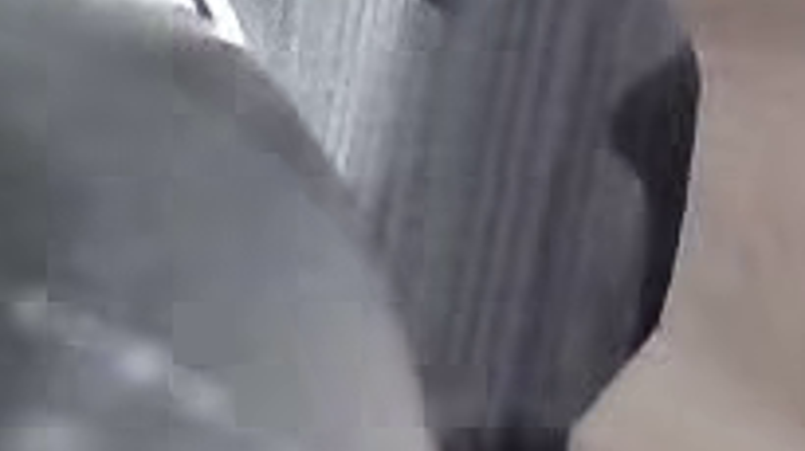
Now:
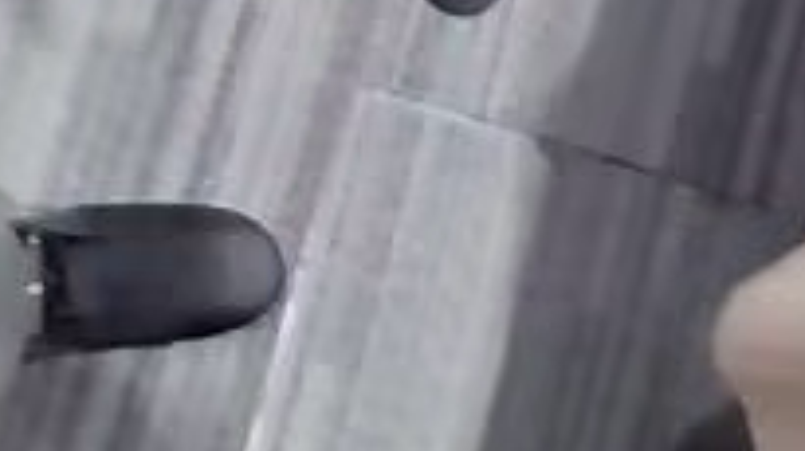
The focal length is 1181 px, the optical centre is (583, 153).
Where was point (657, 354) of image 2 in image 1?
[591, 15]
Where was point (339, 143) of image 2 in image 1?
out of view
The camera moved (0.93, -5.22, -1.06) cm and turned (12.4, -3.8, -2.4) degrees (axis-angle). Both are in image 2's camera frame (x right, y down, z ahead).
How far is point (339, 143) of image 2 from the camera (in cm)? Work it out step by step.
Match in image 1: out of view, so can't triangulate
Estimated depth ~ 64.6 cm
